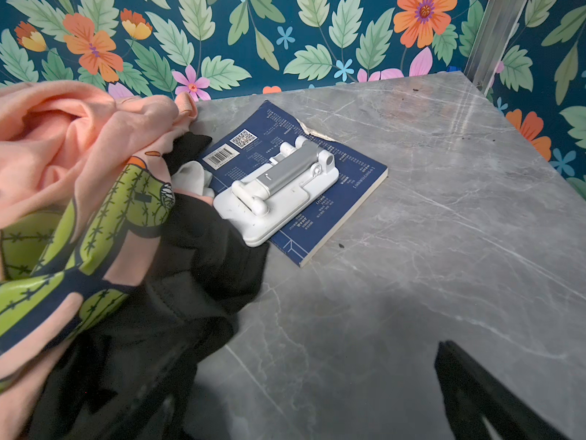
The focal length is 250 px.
Estimate the distance between the camera and the dark blue book at column 342, row 198.
around 225 millimeters
Work out how far the spot at column 68, row 339 is from the camera's viewpoint.
around 142 millimeters
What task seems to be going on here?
The gripper seems to be tidying or picking up items on a grey table, though it isn't holding anything clearly, so the exact task is uncertain.
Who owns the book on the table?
The photo can't show who owns the book.
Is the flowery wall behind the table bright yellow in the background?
No, the background of the flowery wall is dark teal blue.
